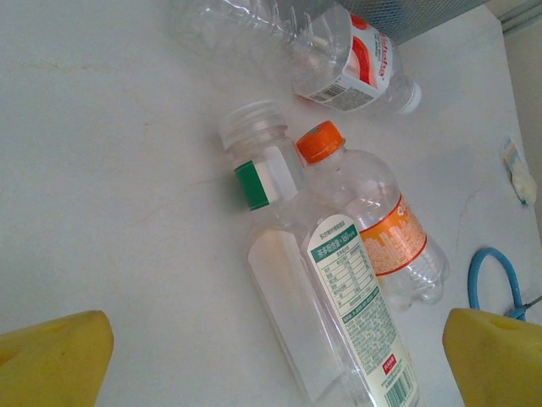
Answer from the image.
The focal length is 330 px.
i need the depth for the spot at pixel (207,293)
Answer in a sentence.
From the viewpoint of this photo, the spot at pixel (207,293) is 19.9 centimetres away.
Out of the spot at pixel (498,19) and the spot at pixel (116,17), which is closer in? Answer in a sentence.
Of the spot at pixel (498,19) and the spot at pixel (116,17), the shallower in depth is the spot at pixel (116,17).
How far is it from the spot at pixel (221,287) over to the spot at pixel (220,278)? Answer in a sentence.
distance from the spot at pixel (221,287) to the spot at pixel (220,278) is roughly 0.5 centimetres
distance from camera to the spot at pixel (220,278)? Answer in a sentence.
The spot at pixel (220,278) sits 20.6 centimetres from the camera.
Quick one: the spot at pixel (221,287) nearer the lens than the spot at pixel (321,265)? Reply YES or NO.
NO
